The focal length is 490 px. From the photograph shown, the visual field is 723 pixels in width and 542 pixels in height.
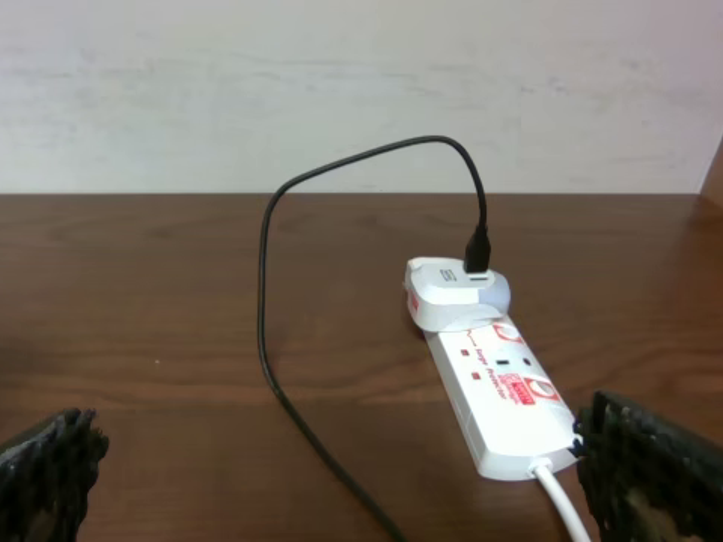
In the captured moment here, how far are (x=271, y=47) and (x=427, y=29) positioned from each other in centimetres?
16.9

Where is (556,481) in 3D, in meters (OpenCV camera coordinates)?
(0.105, 0.114, 0.274)

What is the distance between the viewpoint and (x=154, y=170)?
0.566m

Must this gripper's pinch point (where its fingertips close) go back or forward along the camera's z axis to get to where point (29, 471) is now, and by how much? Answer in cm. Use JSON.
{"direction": "back", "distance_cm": 2.2}

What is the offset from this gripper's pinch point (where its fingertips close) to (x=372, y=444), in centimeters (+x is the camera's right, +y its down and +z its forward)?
(1.4, 6.9, 19.8)

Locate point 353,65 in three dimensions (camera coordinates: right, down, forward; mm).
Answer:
(-10, -228, 540)

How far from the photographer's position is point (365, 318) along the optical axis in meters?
0.398

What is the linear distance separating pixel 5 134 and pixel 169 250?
0.257m

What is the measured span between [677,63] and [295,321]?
0.548 m

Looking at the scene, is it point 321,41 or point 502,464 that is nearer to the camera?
point 502,464

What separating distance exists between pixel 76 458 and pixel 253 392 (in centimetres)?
24.0

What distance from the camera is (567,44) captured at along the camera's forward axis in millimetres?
566

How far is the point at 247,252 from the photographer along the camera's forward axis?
1.561ft

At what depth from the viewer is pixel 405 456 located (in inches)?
11.31

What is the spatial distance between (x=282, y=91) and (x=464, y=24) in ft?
0.693

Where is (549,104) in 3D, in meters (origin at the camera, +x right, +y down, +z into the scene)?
(0.223, -0.199, 0.599)

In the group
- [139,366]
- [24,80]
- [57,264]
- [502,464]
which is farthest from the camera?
[24,80]

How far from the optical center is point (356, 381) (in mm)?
337

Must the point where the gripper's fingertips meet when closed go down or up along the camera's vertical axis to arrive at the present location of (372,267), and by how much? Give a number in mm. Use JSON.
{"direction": "up", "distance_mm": 38}

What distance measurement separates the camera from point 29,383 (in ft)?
1.021

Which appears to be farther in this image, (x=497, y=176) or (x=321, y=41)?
(x=497, y=176)

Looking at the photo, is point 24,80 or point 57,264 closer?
point 57,264

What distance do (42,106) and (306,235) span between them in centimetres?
32.8

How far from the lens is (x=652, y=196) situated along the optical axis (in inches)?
26.45

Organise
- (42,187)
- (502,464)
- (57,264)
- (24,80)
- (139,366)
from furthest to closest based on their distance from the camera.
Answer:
(42,187) > (24,80) > (57,264) > (139,366) > (502,464)

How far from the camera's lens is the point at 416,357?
361 mm

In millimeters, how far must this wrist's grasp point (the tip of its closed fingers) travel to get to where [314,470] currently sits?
198
